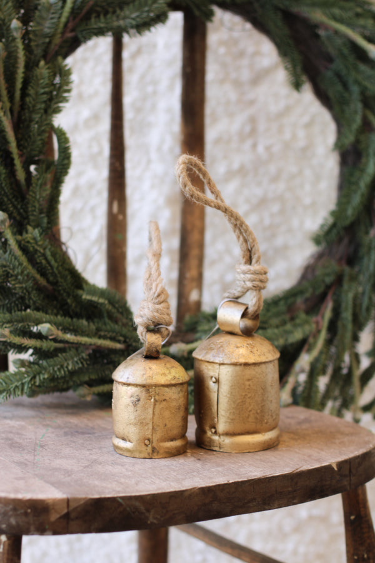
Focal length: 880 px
Need the farther of the point at (148, 130) and the brass bell at (237, 386) from the camera.
the point at (148, 130)

Need the farther of the small brass bell at (151, 379) and the wooden chair back slat at (196, 150) from the camera.
the wooden chair back slat

Need the farther of the point at (21, 288) and the point at (135, 151) from the camera.
the point at (135, 151)

Along the viewing direction, how far away is the rope knot at (240, 229)?
about 0.669 m

Estimate the camera's range to the point at (149, 393).
about 0.629 m

How distant is the wooden chair back slat at (196, 150) from the small brass bell at (151, 379)?
about 0.420 m

